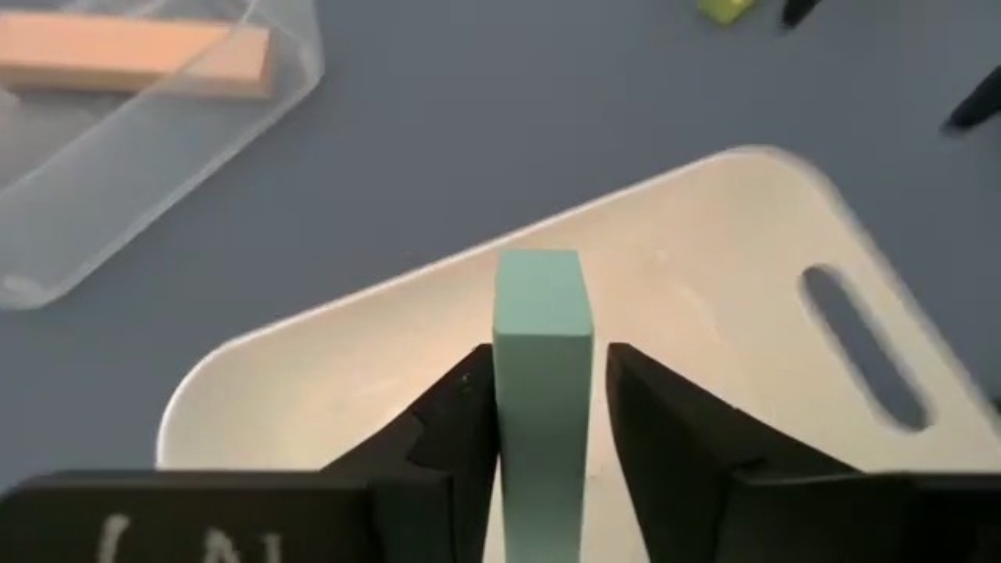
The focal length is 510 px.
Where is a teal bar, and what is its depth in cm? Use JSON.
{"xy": [538, 376], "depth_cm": 7.7}
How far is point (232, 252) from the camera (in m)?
0.216
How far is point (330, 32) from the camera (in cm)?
25.9
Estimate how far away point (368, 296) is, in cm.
13.3
